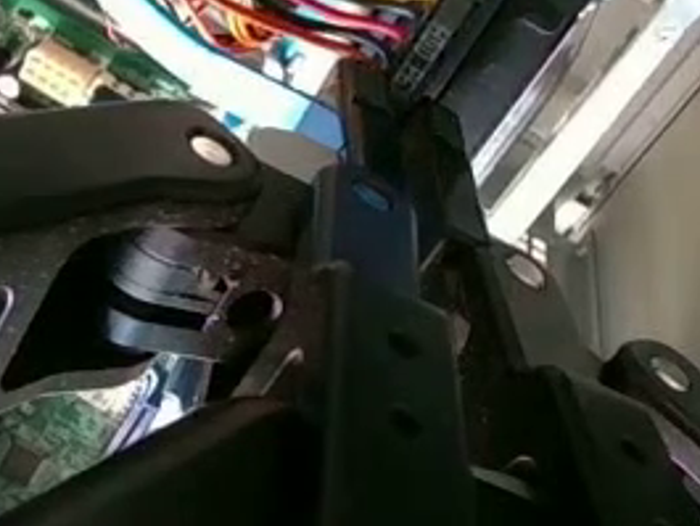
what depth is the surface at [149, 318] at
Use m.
~0.11m.
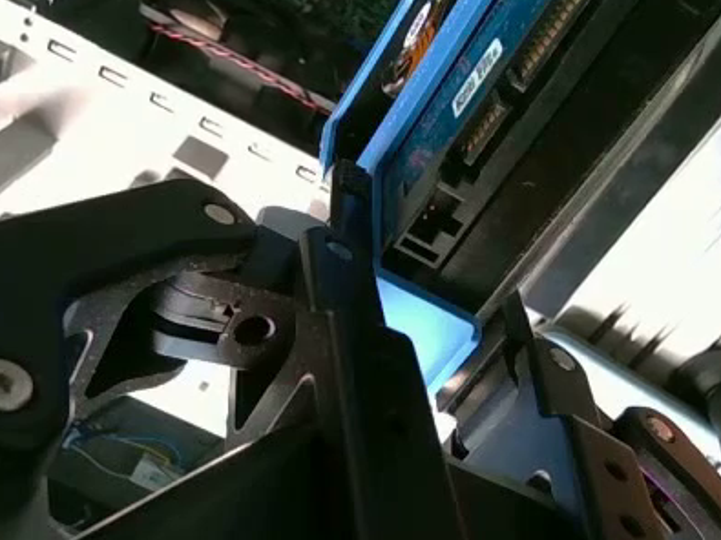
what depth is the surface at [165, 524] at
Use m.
~0.07m.
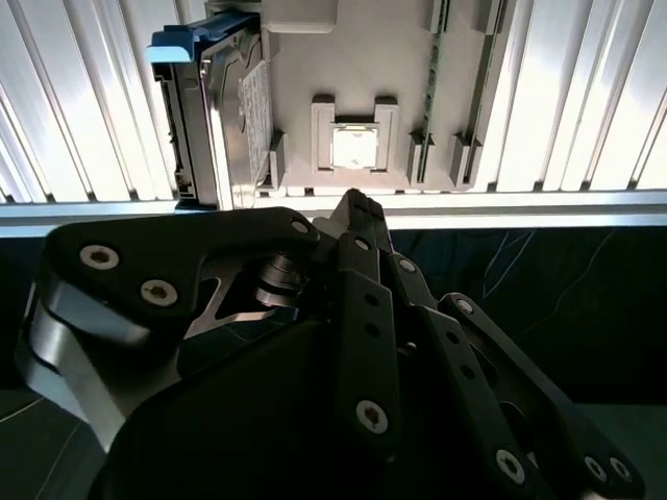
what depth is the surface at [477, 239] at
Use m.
~1.36m.
